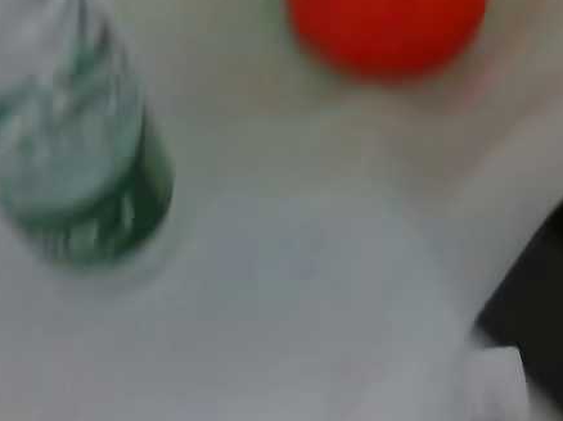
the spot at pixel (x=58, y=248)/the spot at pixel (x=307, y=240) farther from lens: spot at pixel (x=307, y=240)
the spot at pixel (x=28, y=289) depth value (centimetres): 33
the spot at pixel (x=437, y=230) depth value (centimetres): 33
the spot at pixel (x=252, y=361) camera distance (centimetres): 32
